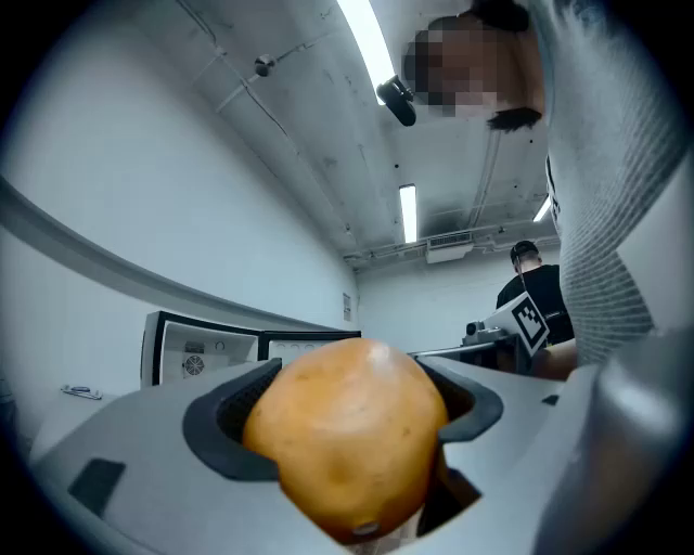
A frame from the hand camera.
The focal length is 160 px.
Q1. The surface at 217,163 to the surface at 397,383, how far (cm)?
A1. Around 184.4 centimetres, point to point.

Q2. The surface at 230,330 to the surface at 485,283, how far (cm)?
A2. Around 407.8 centimetres, point to point.

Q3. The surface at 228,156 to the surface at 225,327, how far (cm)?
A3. Around 162.9 centimetres, point to point.

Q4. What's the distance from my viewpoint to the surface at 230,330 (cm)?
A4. It's roughly 52.1 centimetres from the lens.

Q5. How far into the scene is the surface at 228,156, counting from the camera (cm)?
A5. Roughly 113.8 centimetres from the viewpoint.

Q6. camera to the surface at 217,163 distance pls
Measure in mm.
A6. Depth: 1033 millimetres.

